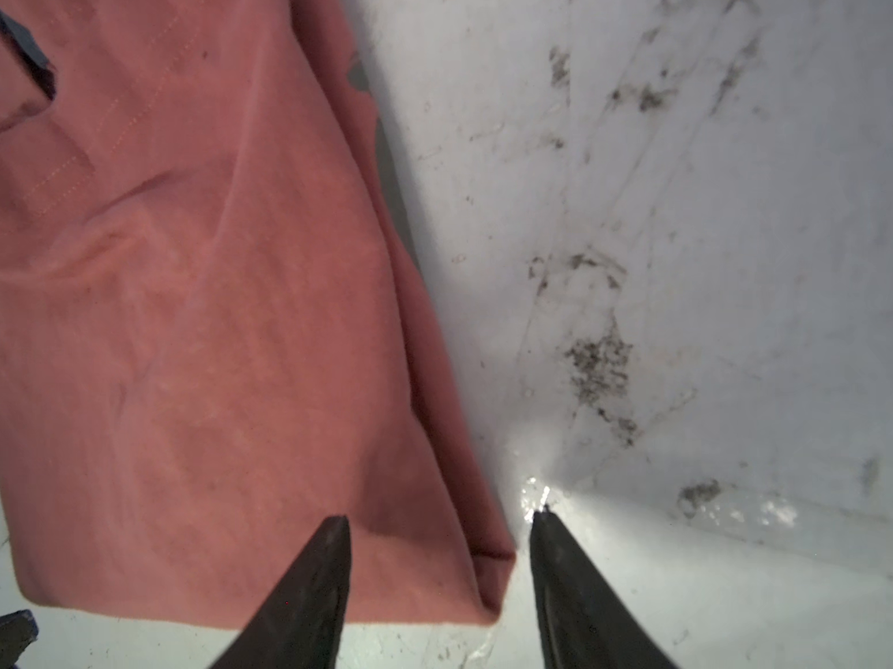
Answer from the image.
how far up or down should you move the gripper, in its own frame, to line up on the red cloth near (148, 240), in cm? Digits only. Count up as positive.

5.1

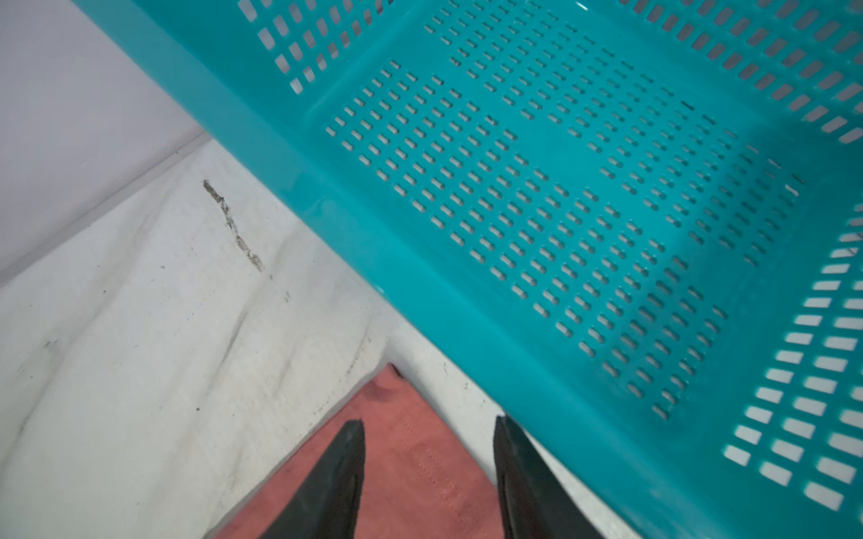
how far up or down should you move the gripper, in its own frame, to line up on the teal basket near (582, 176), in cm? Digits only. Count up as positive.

5.0

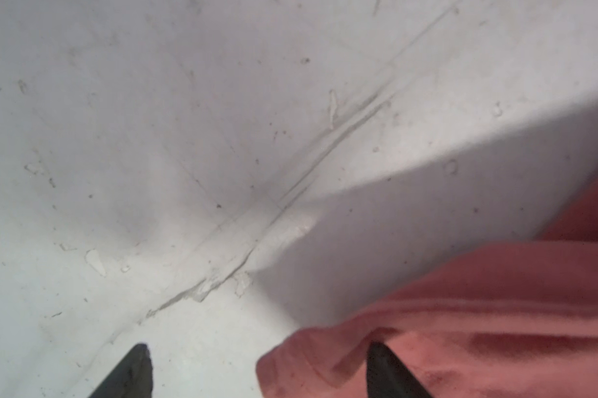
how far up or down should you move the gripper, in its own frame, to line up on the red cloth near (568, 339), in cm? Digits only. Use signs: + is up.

0.8

